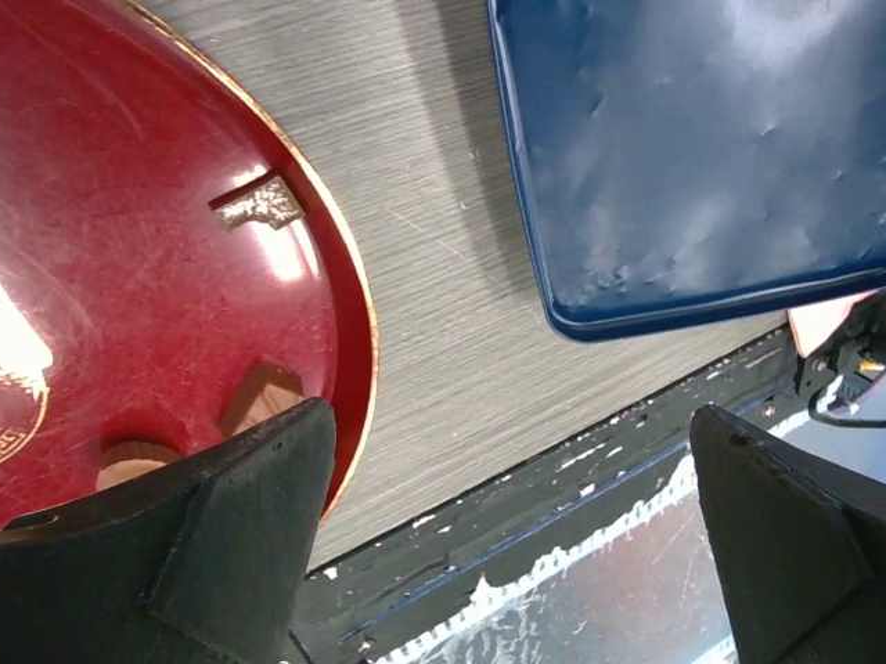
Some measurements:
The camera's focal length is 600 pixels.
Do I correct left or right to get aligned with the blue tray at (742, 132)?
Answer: That's right.
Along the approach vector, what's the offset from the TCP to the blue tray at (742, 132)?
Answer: Close to 13 cm.
